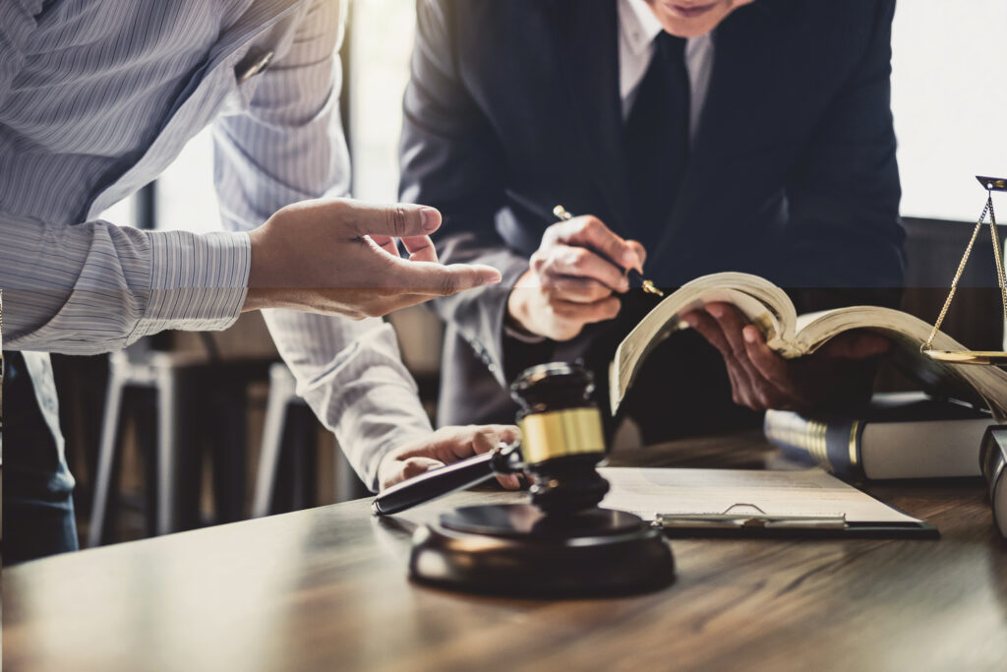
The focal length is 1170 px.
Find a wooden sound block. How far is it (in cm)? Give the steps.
Location: (542, 552)
Edge pixels: (413, 548), (671, 556)
Apparent size = sqrt((671 - 413)^2 + (556 - 548)^2) = 258 px
Real size: about 11.6 cm
Distance = focal length * real size / apparent size = 1170 * 11.6 / 258 = 52.6 cm
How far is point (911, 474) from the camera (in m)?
0.755
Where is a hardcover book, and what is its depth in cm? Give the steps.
Location: (886, 438)
Edge pixels: (767, 438), (980, 438)
Apparent size = 980 - 767 = 213 px
Real size: about 13.8 cm
Distance = focal length * real size / apparent size = 1170 * 13.8 / 213 = 75.8 cm
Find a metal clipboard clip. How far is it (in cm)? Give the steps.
Location: (747, 519)
Edge pixels: (655, 519), (846, 521)
Apparent size = sqrt((846 - 655)^2 + (521 - 519)^2) = 191 px
Real size: about 10.1 cm
Distance = focal length * real size / apparent size = 1170 * 10.1 / 191 = 61.9 cm
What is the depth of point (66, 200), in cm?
72.0
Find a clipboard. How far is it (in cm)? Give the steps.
Location: (756, 503)
Edge pixels: (612, 491), (937, 533)
Apparent size = sqrt((937 - 612)^2 + (533 - 491)^2) = 328 px
Real size: about 18.6 cm
Distance = focal length * real size / apparent size = 1170 * 18.6 / 328 = 66.3 cm
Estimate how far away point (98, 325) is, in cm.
70.1
